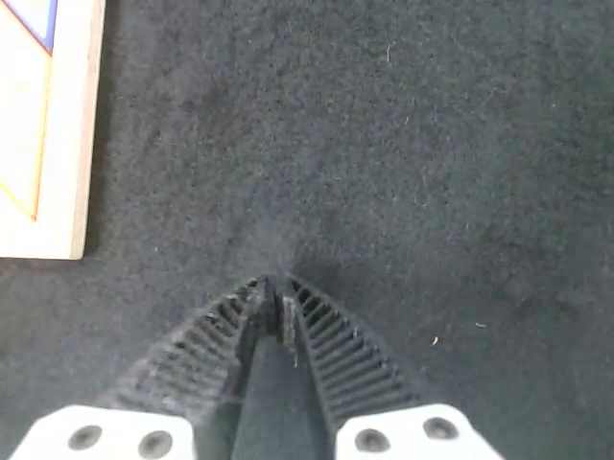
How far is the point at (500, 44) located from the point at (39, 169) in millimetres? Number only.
151
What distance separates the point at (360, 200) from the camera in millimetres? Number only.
140
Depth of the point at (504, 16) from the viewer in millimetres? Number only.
144
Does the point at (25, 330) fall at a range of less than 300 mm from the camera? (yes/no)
Yes.
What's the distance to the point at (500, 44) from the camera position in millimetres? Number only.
145
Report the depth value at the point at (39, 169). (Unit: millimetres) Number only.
132
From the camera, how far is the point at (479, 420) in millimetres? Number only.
138
